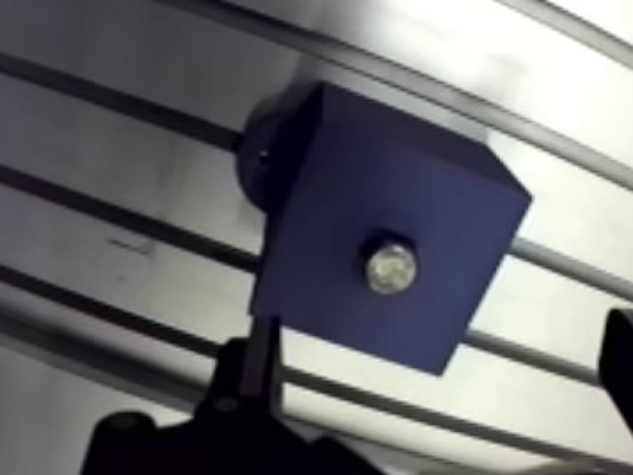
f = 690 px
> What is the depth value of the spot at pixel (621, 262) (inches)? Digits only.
11.8
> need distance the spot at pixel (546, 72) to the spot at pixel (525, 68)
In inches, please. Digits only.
0.4
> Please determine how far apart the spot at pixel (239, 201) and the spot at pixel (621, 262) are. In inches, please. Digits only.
7.1
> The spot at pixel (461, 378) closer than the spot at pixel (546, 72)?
no
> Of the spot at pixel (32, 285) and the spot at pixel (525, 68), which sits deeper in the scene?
spot at pixel (32, 285)
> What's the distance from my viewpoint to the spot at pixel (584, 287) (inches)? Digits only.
12.0
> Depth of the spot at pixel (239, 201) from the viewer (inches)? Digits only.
11.5
